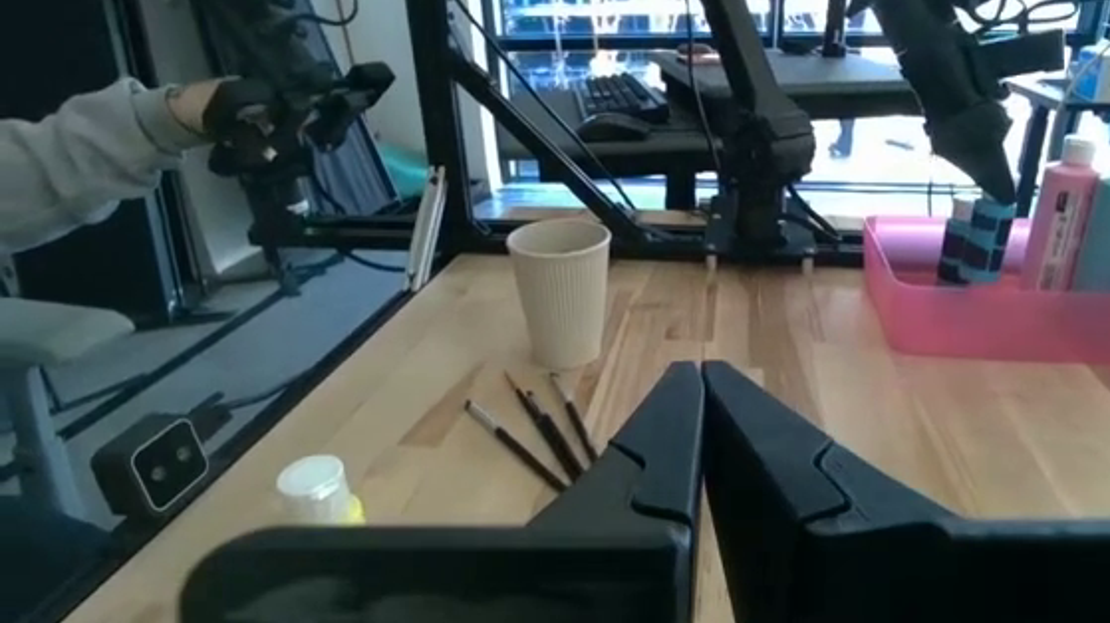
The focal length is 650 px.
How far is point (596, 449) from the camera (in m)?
0.44
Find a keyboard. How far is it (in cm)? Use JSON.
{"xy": [610, 94], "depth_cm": 125.4}
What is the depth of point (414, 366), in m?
0.54
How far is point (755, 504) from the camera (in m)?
0.07
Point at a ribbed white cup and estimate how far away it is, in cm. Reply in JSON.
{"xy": [553, 237], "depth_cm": 54.7}
